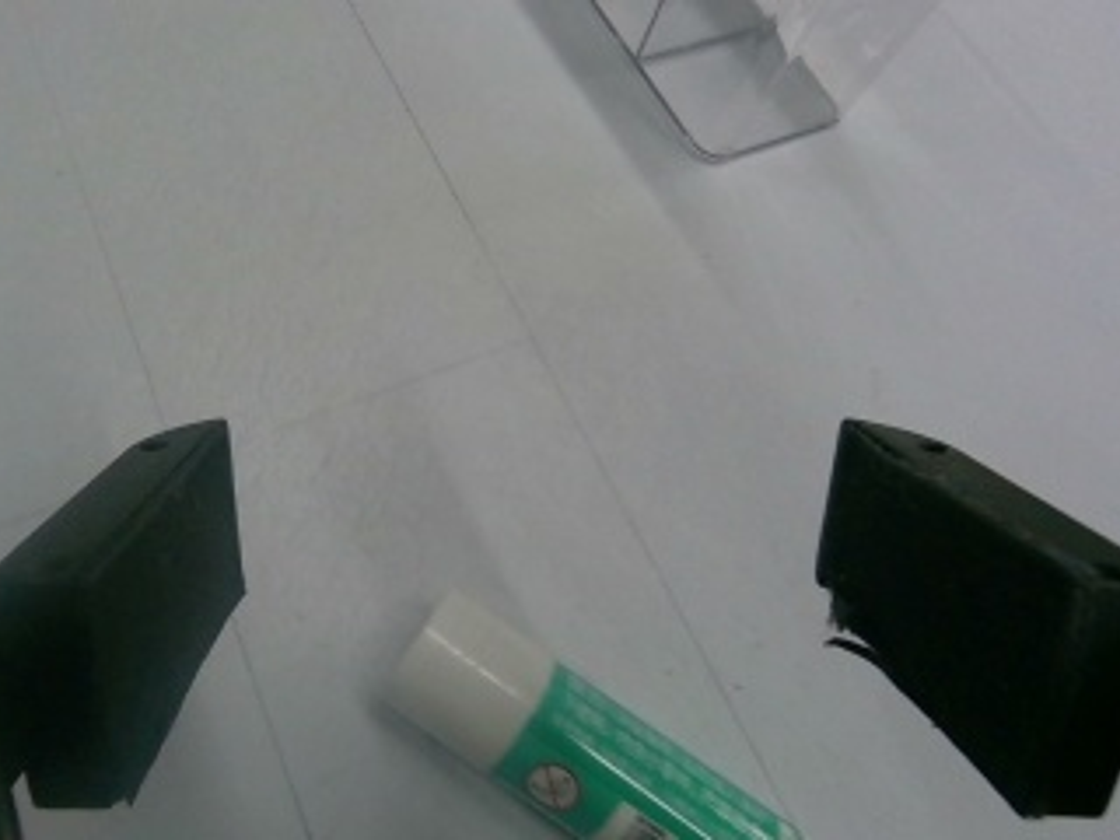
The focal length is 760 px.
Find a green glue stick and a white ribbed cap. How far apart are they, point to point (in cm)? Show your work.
Green glue stick: at (530, 726), depth ≈ 14.4 cm
White ribbed cap: at (470, 680), depth ≈ 14.7 cm
Offset across the image ≈ 1.4 cm
Depth offset = 14.7 - 14.4 = 0.3 cm
Distance = sqrt(offset across the image^2 + depth offset^2) = sqrt(1.4^2 + 0.3^2) = 1.4 cm
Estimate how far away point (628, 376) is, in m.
0.203
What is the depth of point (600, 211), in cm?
22.1
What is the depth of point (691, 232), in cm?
22.3
